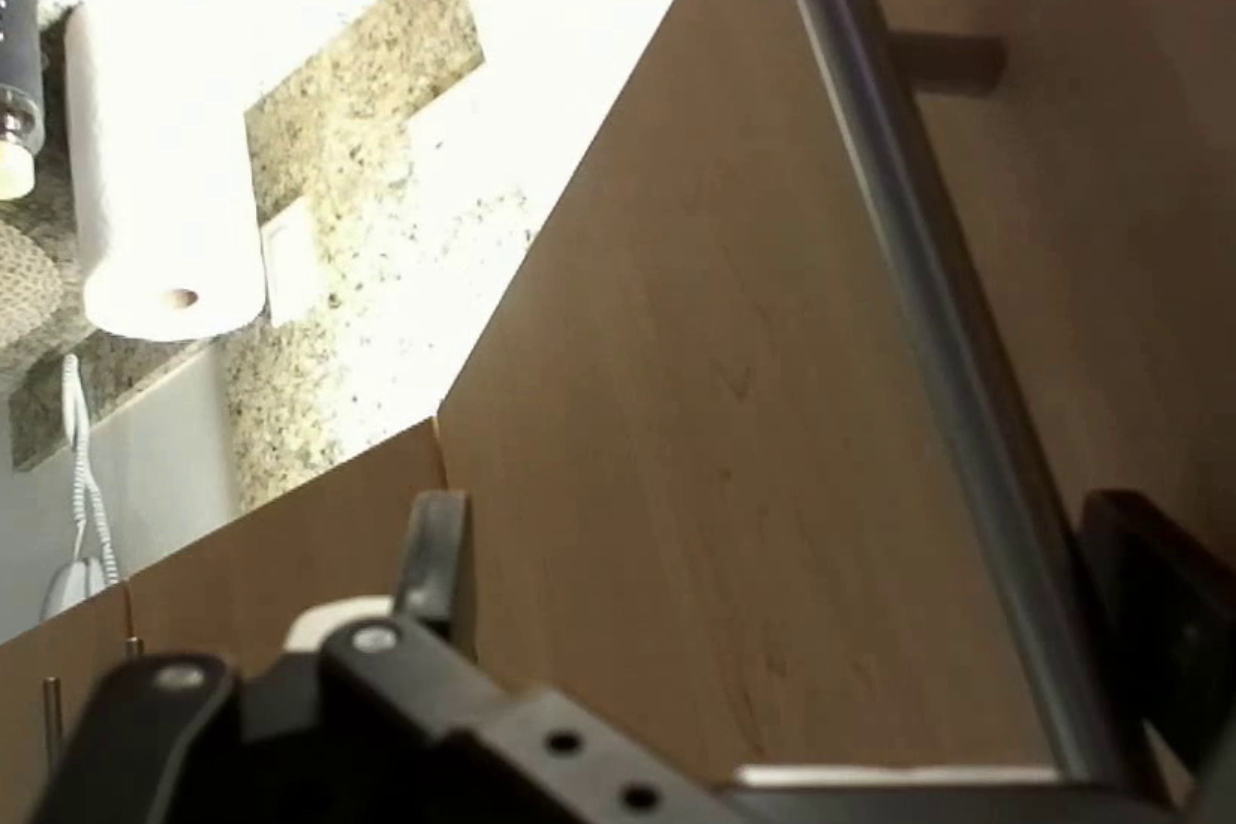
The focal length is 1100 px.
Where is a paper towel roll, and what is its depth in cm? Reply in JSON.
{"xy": [162, 165], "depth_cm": 97.0}
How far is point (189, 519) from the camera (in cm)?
119.2
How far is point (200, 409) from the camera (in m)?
1.21
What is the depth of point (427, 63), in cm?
102.9
